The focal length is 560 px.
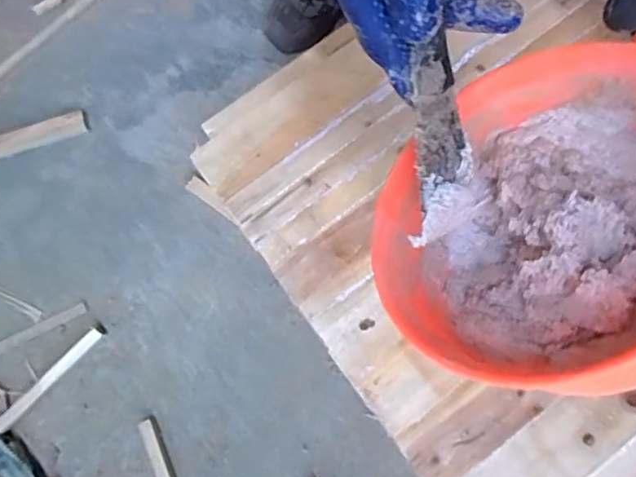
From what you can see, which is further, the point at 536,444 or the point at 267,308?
the point at 267,308

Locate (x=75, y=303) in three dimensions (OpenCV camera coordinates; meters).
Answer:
(-0.351, 0.093, 0.825)

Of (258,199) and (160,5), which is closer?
(258,199)

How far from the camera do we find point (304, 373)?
79.2cm

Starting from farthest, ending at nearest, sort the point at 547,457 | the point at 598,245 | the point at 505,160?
the point at 547,457 > the point at 505,160 > the point at 598,245

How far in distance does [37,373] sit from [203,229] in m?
0.304

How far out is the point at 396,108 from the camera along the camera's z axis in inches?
26.41

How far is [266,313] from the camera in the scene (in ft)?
2.663

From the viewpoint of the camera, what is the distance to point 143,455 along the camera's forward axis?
0.786 metres

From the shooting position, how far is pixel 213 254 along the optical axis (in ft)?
2.716

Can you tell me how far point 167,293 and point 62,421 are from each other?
0.745 feet

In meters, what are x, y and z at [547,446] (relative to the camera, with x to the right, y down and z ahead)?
(0.243, 0.219, 0.603)

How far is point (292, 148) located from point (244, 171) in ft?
0.211

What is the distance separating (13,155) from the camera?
0.862 meters

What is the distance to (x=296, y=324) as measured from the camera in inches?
31.59

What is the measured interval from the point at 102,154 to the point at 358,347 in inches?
19.78

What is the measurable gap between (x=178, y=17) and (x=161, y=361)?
541 mm

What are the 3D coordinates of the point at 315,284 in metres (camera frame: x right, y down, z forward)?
(-0.002, 0.052, 0.644)

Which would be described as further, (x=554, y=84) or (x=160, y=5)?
(x=160, y=5)

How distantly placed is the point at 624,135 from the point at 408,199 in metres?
0.138

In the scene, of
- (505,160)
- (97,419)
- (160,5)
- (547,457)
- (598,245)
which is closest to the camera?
(598,245)

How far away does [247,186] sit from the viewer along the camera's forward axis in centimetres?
67.0

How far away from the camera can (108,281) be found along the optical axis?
0.830 meters
